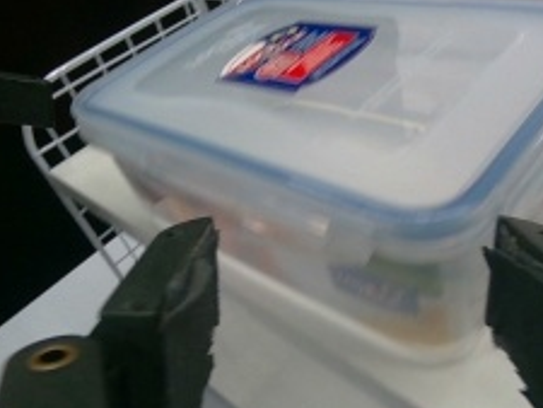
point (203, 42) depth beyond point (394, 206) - 123 mm.
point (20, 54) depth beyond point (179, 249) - 1044 mm.
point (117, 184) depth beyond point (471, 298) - 162 mm.
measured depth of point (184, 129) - 190 mm.
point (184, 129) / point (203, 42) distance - 78 mm.
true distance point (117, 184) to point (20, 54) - 973 mm.
